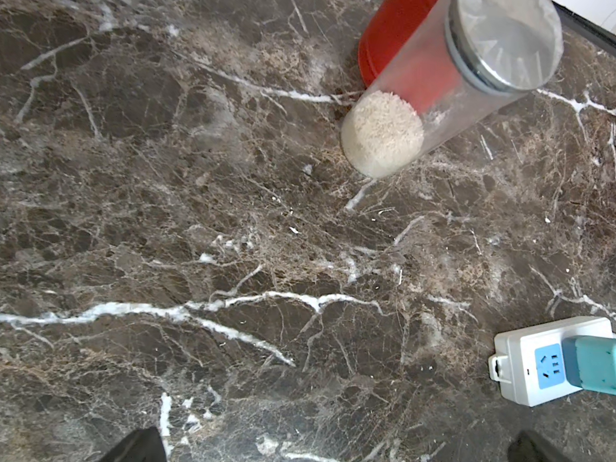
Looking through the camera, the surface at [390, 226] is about 12.4 inches away.
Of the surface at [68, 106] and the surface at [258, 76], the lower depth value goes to the surface at [68, 106].
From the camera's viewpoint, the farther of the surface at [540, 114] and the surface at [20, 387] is the surface at [540, 114].
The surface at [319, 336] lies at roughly 11.0 inches from the camera.
